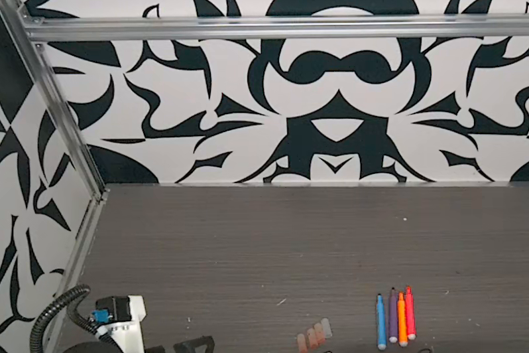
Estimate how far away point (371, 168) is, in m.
1.237
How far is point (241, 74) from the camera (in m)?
1.047
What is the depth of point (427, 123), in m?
1.150
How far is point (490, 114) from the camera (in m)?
1.134
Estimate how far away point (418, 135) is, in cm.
116.8
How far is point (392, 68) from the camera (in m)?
1.049
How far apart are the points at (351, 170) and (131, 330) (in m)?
0.782
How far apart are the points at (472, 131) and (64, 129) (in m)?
0.915
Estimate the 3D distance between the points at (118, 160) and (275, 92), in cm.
43.0
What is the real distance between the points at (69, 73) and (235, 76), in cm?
33.9
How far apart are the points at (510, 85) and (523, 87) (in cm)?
3.0
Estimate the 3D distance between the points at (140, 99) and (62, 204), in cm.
28.5
